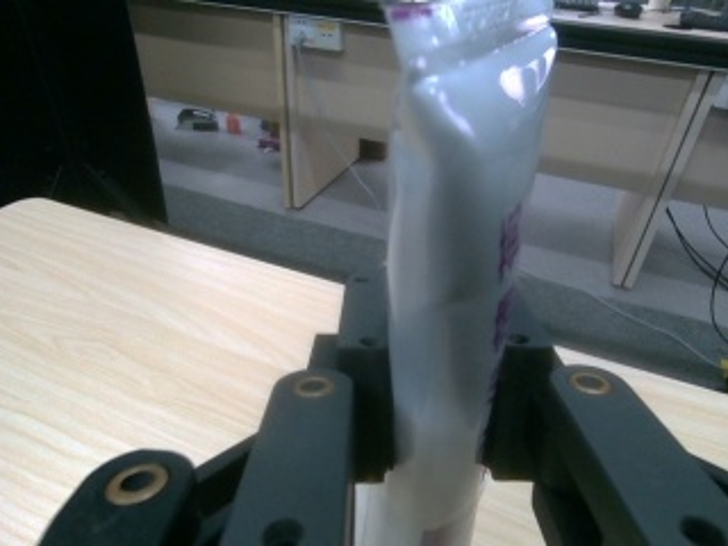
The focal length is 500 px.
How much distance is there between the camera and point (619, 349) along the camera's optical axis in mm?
1342

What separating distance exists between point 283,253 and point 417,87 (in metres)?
1.63

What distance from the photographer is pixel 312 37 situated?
4.915 feet

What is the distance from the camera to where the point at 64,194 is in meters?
1.43

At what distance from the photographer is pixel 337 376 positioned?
73mm

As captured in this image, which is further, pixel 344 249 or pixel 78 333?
pixel 344 249

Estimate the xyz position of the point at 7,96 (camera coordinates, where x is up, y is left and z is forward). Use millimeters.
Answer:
(434, 874, 1234)

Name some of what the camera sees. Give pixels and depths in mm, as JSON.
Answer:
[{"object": "silvery tube", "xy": [460, 228], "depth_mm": 57}]

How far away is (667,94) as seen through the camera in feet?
4.06

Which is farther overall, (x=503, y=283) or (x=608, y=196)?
(x=608, y=196)

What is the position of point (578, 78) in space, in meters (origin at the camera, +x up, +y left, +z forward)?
(0.524, -0.579, 1.307)

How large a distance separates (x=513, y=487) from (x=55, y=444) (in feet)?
0.97

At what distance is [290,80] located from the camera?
62.83 inches

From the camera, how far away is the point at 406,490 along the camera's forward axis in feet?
0.26

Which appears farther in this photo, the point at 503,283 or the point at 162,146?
the point at 162,146

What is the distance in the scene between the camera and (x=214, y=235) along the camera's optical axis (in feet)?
5.69

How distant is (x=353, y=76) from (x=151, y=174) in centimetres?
67.7

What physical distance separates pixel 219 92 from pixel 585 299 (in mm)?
1405
